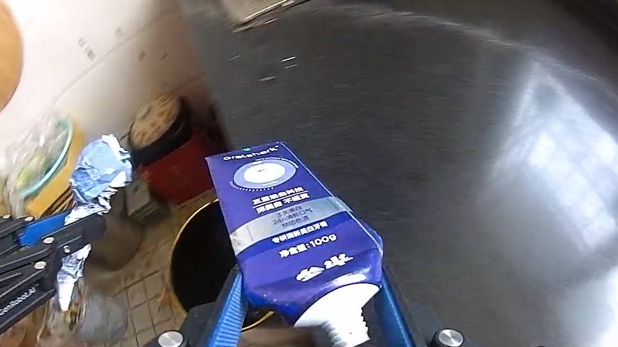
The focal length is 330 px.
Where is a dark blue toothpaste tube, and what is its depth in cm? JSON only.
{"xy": [310, 263], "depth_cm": 10.7}
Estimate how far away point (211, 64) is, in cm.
34.8
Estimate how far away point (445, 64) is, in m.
0.268
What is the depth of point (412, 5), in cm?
31.9
